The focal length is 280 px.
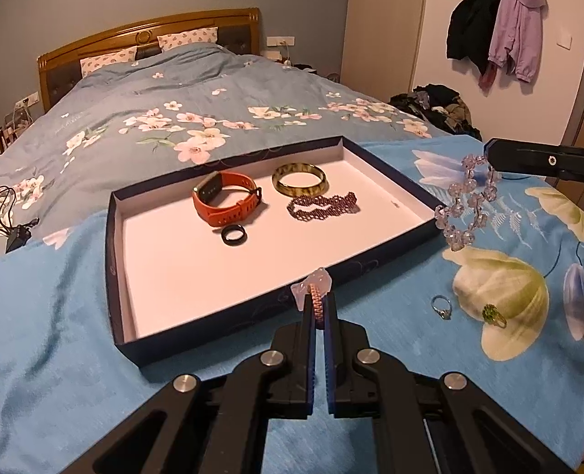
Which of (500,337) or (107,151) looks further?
(107,151)

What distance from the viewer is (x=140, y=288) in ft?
0.669

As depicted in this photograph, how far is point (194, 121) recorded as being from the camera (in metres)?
0.667

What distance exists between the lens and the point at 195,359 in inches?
6.50

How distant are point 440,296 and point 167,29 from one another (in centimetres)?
225.3

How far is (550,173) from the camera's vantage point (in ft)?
0.337

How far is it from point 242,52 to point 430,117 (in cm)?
145.9

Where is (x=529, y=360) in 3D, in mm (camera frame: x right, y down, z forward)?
(187, 103, 148)

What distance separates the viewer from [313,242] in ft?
0.817

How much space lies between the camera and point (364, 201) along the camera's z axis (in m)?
0.299

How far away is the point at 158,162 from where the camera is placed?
1.497 ft

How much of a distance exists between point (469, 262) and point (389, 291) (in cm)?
9.6

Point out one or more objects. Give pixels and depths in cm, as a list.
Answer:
- tray (116, 255): 21.2 cm

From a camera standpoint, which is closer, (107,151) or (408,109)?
(107,151)

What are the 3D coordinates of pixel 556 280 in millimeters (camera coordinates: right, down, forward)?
(289, 52, 203)

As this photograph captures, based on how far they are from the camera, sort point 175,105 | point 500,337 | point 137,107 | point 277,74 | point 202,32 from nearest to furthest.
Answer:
point 500,337 → point 137,107 → point 175,105 → point 277,74 → point 202,32

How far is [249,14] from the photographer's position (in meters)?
1.675

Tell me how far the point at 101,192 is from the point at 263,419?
0.481 metres
